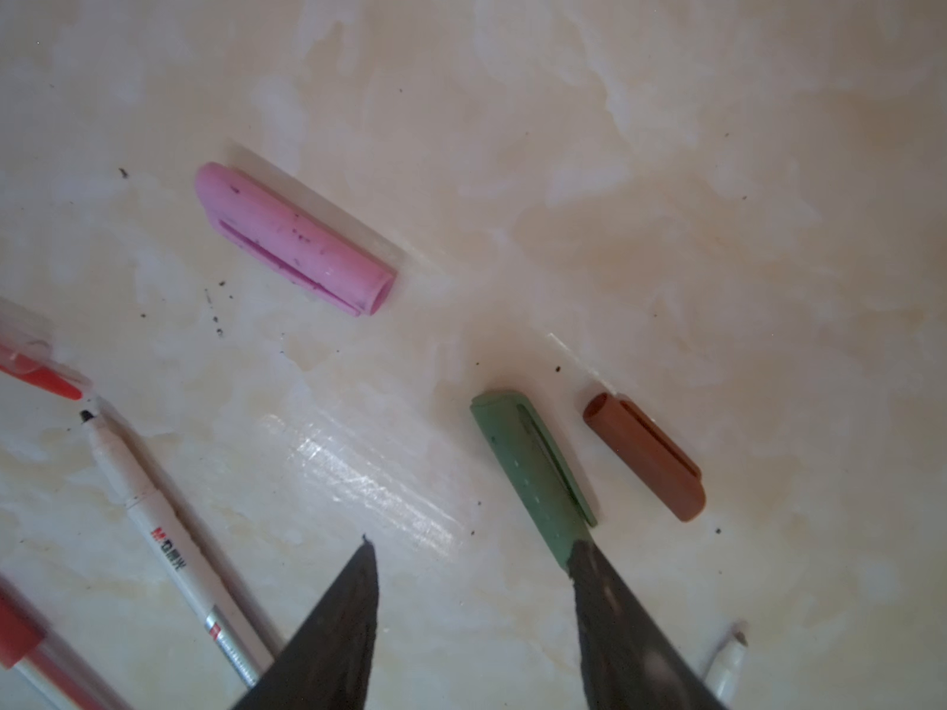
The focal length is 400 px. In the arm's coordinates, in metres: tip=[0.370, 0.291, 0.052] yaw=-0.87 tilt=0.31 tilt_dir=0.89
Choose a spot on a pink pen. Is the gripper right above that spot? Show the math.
Pink pen: pixel (321, 262)
Spot straight below the gripper: (477, 482)
Offset right in the picture ≈ -0.043 m
Offset up in the picture ≈ 0.067 m
Picture right, in the arm's axes = (cos(yaw), sin(yaw)) = (cos(-0.87), sin(-0.87)) = (0.645, -0.764)
Picture up, in the arm's axes = (-sin(yaw), cos(yaw)) = (0.764, 0.645)
Move = offset right × picture right + offset up × picture up = -0.043 × (0.645, -0.764) + 0.067 × (0.764, 0.645) = (0.023, 0.076) m
Target = tip + move = (0.370, 0.291) + (0.023, 0.076) = (0.393, 0.367) m
Distance to move = √(0.023² + 0.076²) = 0.079 m
Lined up (within 0.02 m)? 0.079 ≥ 0.02, so no
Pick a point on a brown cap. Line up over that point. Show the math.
Brown cap: pixel (617, 420)
Spot straight below the gripper: (477, 482)
Offset right in the picture ≈ 0.041 m
Offset up in the picture ≈ 0.024 m
Picture right, in the arm's axes = (cos(yaw), sin(yaw)) = (cos(-0.87), sin(-0.87)) = (0.645, -0.764)
Picture up, in the arm's axes = (-sin(yaw), cos(yaw)) = (0.764, 0.645)
Move = offset right × picture right + offset up × picture up = 0.041 × (0.645, -0.764) + 0.024 × (0.764, 0.645) = (0.045, -0.016) m
Target = tip + move = (0.370, 0.291) + (0.045, -0.016) = (0.415, 0.275) m
Distance to move = √(0.045² + (-0.016)²) = 0.048 m
Lined up to begin with (within 0.02 m)? 0.048 ≥ 0.02, so no
